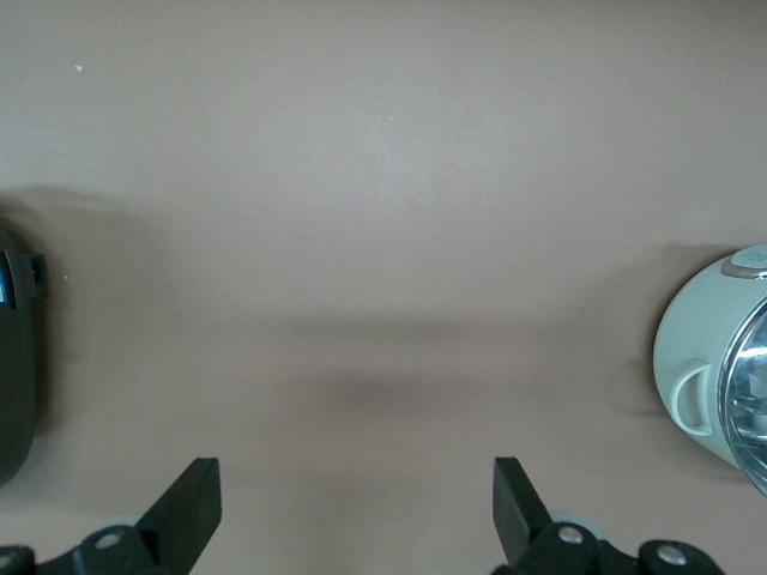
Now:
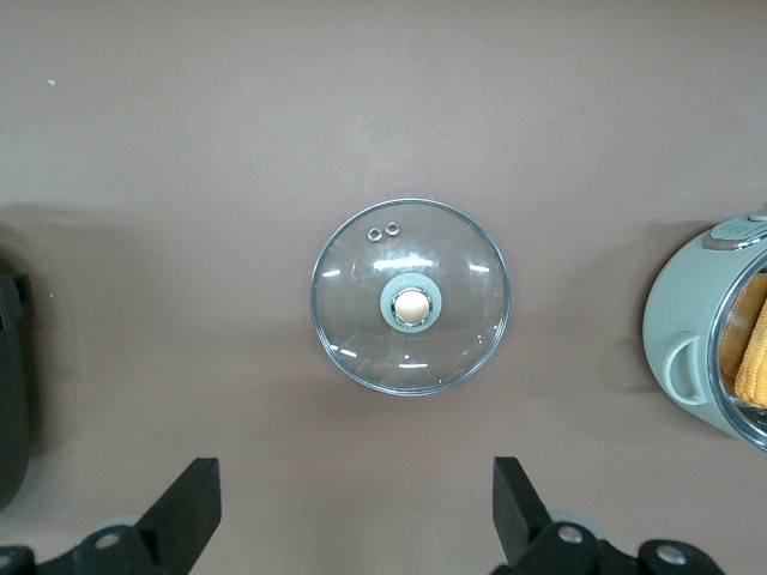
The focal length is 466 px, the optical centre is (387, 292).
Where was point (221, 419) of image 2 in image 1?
[222, 411]
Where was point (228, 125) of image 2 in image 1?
[247, 119]
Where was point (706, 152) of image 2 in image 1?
[733, 175]
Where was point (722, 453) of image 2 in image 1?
[727, 484]
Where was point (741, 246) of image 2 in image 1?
[762, 275]
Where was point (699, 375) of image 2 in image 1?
[707, 405]
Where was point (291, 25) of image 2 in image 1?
[317, 23]
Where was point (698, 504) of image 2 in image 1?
[699, 534]
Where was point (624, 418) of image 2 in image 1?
[628, 441]
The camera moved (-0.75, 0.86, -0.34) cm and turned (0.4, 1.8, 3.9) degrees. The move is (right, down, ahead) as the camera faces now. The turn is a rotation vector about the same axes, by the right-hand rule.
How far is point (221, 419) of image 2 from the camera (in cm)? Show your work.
Match in image 1: (222, 411)
Lens distortion: small
With the camera's turn undone = (222, 411) rotated by (-0.4, -1.8, -3.9) degrees = (214, 427)
Disparity in y = 427 − 419 = 8 px, too small to triangulate
Depth ≈ 58.1 cm
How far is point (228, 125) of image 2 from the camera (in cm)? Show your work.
Match in image 1: (247, 119)
Lens distortion: small
With the camera's turn undone = (247, 119) rotated by (-0.4, -1.8, -3.9) degrees = (220, 131)
Disparity in x = 220 − 228 = -8 px, too small to triangulate
Depth ≈ 52.9 cm
